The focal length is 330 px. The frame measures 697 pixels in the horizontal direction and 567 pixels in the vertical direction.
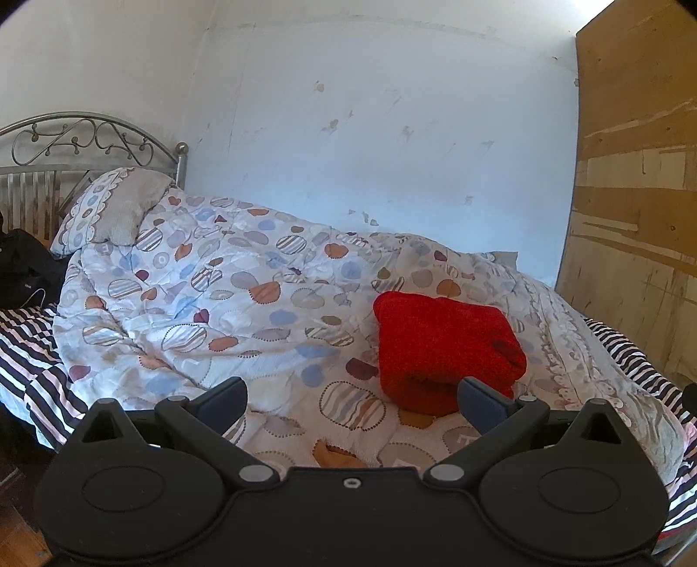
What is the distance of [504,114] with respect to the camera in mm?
1447

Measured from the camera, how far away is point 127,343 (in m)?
0.471

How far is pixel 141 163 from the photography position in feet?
4.565

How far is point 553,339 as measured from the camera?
645 millimetres

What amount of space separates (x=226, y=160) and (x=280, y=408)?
70.75 inches

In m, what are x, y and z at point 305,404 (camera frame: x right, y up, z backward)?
(-0.059, -0.129, -0.389)

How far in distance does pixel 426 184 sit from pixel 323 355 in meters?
1.413

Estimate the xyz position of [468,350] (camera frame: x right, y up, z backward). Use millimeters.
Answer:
(156, -68, -422)

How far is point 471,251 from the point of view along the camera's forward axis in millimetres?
1691

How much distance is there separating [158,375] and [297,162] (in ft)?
5.112

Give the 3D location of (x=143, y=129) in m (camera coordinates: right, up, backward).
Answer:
(-1.161, 0.949, -1.349)

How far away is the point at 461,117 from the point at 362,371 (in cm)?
160.7

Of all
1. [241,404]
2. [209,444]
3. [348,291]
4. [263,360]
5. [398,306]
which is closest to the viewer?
[209,444]

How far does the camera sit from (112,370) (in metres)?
0.377

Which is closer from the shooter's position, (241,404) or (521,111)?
(241,404)

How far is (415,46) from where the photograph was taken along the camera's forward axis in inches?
55.21

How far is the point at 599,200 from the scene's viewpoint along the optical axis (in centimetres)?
122.1

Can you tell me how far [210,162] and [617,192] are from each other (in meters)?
2.217

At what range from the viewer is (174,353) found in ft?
1.518

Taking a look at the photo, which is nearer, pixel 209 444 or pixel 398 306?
pixel 209 444

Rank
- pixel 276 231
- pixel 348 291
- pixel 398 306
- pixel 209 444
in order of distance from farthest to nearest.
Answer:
pixel 276 231 > pixel 348 291 > pixel 398 306 > pixel 209 444

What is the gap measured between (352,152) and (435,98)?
0.560 metres

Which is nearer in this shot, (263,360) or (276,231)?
(263,360)
